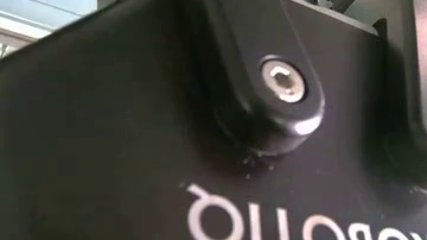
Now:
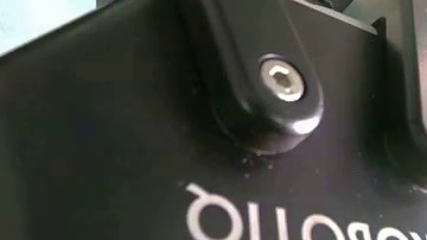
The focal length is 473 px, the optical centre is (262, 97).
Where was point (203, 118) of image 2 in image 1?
on the gripper
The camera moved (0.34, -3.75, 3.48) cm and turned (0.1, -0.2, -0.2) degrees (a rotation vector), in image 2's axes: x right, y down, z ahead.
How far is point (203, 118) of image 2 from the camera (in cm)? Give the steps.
In image 1: it moves with the camera, so can't triangulate
Estimated depth ≈ 7.3 cm
